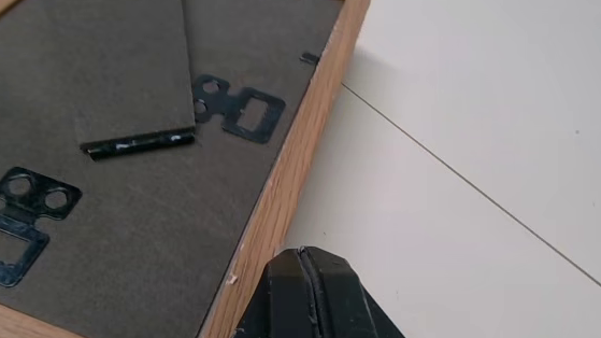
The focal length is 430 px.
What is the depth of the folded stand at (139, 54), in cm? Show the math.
Real span ≈ 4.2 cm
Endpoints: (63, 64), (187, 48)
Span in pixels = √((187 - 63)² + (64 - 48)²) = 125 px
Distance from the camera = focal length · real span / span in pixels = 430 · 4.2 / 125 = 14.4 cm
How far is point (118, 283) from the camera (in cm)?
10.2
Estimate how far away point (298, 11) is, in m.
0.175
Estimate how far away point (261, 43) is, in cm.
16.1
